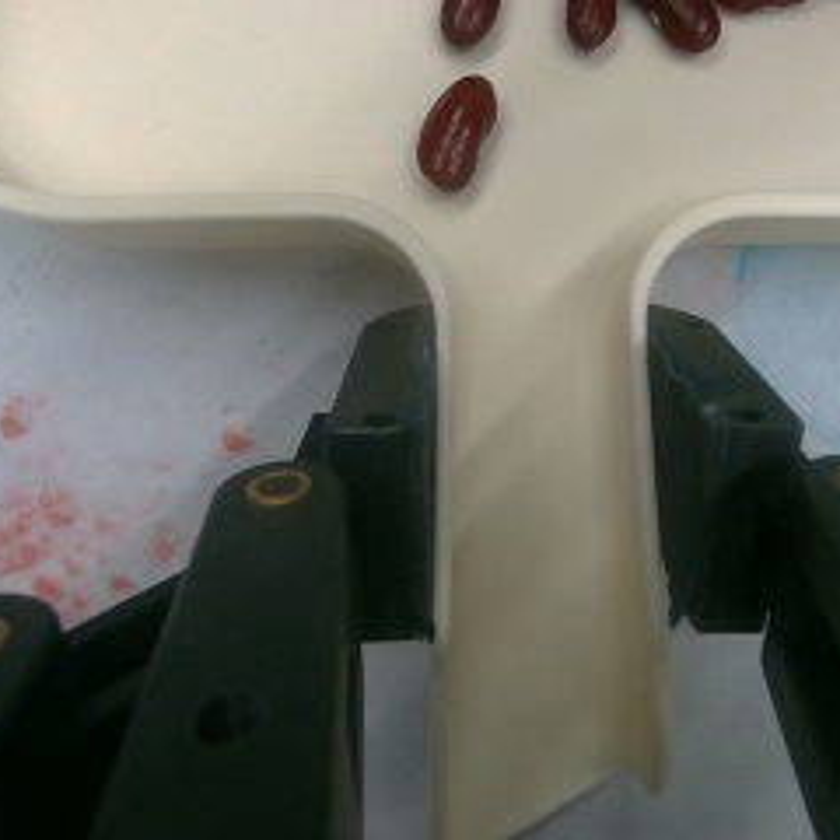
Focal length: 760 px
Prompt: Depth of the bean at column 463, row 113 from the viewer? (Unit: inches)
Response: 3.9 inches

